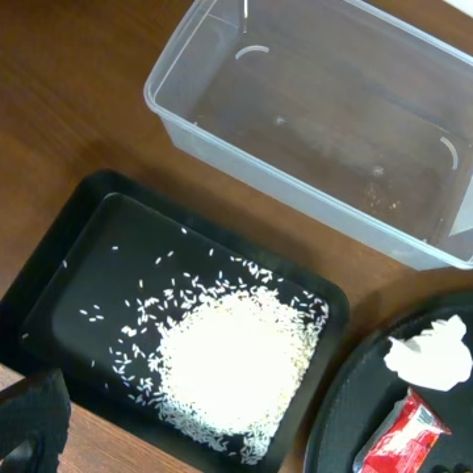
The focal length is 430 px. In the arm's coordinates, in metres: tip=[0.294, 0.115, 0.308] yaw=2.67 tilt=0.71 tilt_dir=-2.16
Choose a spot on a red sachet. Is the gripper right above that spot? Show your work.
Red sachet: at (396, 451)
Going straight down, the gripper lands at: (244, 355)
Error right in the image ≈ 0.138 m
Error up in the image ≈ -0.084 m
Image right, in the arm's axes = (cos(yaw), sin(yaw)) = (cos(2.67), sin(2.67)) = (-0.891, 0.454)
Image up, in the arm's axes = (-sin(yaw), cos(yaw)) = (-0.454, -0.891)
Move = error right × image right + error up × image up = 0.138 × (-0.891, 0.454) + (-0.084) × (-0.454, -0.891) = (-0.085, 0.137) m
Goal = tip + move = (0.294, 0.115) + (-0.085, 0.137) = (0.209, 0.252) m
Length of the move = √((-0.085)² + 0.137²) = 0.161 m
Lined up (within 0.02 m)? 0.161 ≥ 0.02, so no
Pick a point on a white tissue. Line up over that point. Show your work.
White tissue: at (430, 360)
Going straight down, the gripper lands at: (244, 355)
Error right in the image ≈ 0.165 m
Error up in the image ≈ -0.004 m
Image right, in the arm's axes = (cos(yaw), sin(yaw)) = (cos(2.67), sin(2.67)) = (-0.891, 0.454)
Image up, in the arm's axes = (-sin(yaw), cos(yaw)) = (-0.454, -0.891)
Move = error right × image right + error up × image up = 0.165 × (-0.891, 0.454) + (-0.004) × (-0.454, -0.891) = (-0.145, 0.078) m
Goal = tip + move = (0.294, 0.115) + (-0.145, 0.078) = (0.149, 0.193) m
Length of the move = √((-0.145)² + 0.078²) = 0.165 m
Lined up already (within 0.02 m)? 0.165 ≥ 0.02, so no
